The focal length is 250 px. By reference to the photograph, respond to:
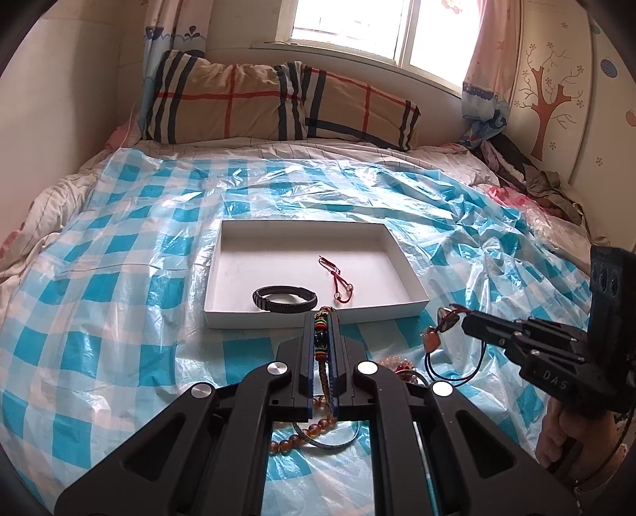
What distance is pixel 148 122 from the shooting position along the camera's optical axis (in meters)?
0.67

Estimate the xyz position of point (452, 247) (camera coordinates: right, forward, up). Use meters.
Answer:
(0.285, 0.459, 0.023)

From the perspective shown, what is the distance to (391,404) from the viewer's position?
6.2 cm

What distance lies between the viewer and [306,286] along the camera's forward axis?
1.146 ft

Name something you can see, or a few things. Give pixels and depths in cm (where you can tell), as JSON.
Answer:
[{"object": "red cord bracelet", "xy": [338, 282]}, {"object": "black bracelet", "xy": [285, 299]}, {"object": "white tray", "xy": [223, 278], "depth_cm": 33.5}, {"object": "braided cord bracelet", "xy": [321, 341]}]

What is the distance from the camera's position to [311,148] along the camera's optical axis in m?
0.82

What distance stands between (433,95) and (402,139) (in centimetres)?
40.2

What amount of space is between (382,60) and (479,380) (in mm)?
1487

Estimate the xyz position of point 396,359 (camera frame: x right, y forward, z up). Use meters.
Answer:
(0.100, 0.275, -0.126)

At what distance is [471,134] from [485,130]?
104 mm

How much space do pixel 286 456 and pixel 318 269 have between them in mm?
269

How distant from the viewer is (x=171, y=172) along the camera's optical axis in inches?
22.98

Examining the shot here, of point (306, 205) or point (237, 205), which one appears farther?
point (306, 205)

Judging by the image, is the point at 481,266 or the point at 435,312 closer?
the point at 435,312

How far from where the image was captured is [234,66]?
0.72 meters

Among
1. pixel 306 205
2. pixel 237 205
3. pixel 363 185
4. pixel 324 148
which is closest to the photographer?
pixel 237 205

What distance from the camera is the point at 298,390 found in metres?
0.07

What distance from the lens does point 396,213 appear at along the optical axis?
53.5 cm
